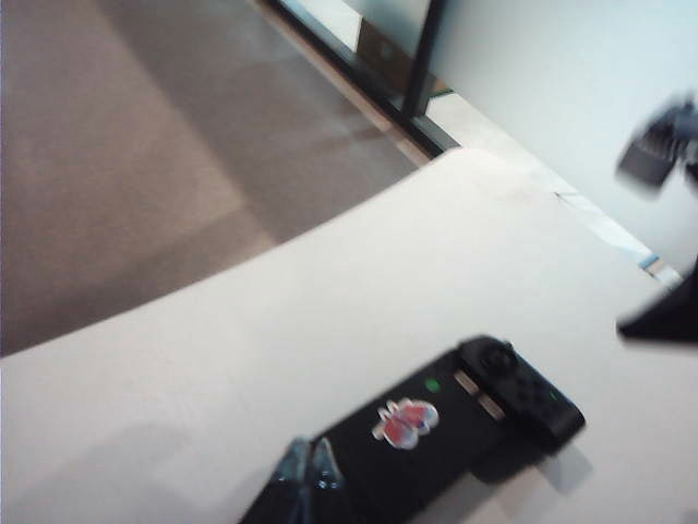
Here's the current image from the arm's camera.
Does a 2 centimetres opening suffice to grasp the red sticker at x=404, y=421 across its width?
no
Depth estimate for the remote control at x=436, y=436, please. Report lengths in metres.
It's about 0.349 metres away.
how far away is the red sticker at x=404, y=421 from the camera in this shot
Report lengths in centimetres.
Looks like 35.3 centimetres.
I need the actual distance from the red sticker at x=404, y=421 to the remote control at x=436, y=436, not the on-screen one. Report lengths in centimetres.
It comes to 2.5 centimetres.
